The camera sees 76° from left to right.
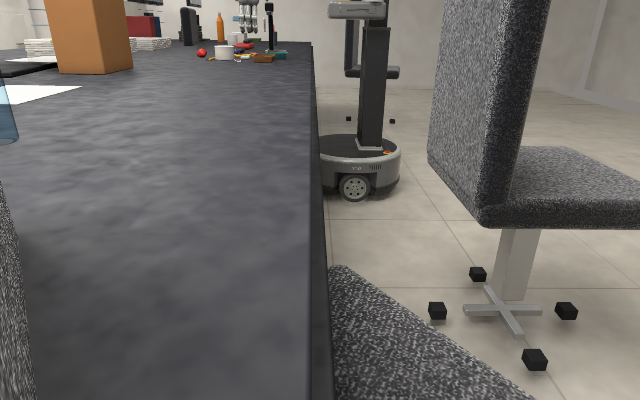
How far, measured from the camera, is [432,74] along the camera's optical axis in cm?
649.5

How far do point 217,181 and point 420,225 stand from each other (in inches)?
66.46

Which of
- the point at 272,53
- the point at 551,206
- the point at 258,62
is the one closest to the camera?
the point at 551,206

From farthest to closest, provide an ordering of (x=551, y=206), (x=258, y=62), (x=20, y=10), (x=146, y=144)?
(x=20, y=10)
(x=258, y=62)
(x=551, y=206)
(x=146, y=144)

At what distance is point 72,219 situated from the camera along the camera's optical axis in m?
0.421

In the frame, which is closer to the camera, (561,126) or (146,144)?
(146,144)

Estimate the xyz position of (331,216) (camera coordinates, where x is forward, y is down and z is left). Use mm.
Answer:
(2162, 87, -60)

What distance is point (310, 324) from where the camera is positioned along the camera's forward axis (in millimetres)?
283

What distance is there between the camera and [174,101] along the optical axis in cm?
105.2

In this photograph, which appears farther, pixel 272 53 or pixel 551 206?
pixel 272 53

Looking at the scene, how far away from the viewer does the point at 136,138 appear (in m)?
0.715

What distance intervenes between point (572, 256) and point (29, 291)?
2.033 metres

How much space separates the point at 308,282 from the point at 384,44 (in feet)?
6.788

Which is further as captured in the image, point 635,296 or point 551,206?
point 635,296

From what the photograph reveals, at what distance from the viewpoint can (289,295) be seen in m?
0.310

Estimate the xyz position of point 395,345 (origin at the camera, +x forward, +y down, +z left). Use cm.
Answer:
(51.5, 18.2, -9.5)

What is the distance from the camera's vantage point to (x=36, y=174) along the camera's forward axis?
1.774ft

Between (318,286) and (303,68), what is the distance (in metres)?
1.647

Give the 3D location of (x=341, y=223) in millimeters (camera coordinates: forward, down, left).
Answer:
(2088, 119, -109)

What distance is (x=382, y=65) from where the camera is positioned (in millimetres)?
2206

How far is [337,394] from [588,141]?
4.118 metres

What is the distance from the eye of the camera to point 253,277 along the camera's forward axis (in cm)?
33.1

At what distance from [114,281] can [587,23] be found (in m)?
7.776
